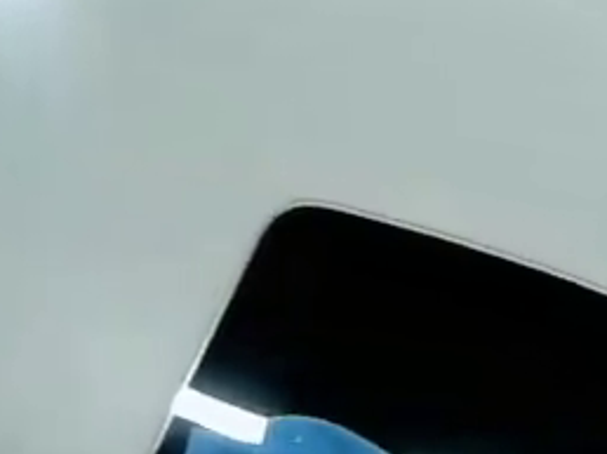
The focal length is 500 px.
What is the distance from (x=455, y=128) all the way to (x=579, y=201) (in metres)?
0.06

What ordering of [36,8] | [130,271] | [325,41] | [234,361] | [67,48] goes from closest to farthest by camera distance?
1. [234,361]
2. [130,271]
3. [325,41]
4. [67,48]
5. [36,8]

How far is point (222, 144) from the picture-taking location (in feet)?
0.72

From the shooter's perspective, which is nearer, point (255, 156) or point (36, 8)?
point (255, 156)

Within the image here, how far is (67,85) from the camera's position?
0.28m

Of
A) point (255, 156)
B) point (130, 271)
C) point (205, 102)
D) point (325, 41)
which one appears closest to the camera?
point (130, 271)

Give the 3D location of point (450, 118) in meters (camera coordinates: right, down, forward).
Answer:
(0.067, -0.052, 0.220)

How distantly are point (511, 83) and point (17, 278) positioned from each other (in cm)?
25.3

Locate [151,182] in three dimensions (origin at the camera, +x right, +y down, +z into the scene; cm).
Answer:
(-6.5, -2.1, 21.1)

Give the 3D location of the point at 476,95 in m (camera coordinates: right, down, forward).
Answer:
(0.085, -0.068, 0.231)

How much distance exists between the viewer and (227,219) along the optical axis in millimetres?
192

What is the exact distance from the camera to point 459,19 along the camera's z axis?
280 millimetres

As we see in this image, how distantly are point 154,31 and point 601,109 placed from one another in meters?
0.27

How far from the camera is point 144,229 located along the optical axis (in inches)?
7.64

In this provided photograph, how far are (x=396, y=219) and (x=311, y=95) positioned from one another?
0.09 m

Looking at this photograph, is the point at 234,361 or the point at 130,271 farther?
the point at 130,271

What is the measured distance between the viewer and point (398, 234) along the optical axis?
0.574ft

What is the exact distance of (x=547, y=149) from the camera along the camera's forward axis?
8.10 inches

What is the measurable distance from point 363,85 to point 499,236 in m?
0.10

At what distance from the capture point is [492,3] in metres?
0.30

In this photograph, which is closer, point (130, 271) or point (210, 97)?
point (130, 271)

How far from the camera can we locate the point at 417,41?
26.4 centimetres

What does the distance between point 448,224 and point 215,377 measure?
0.10 m
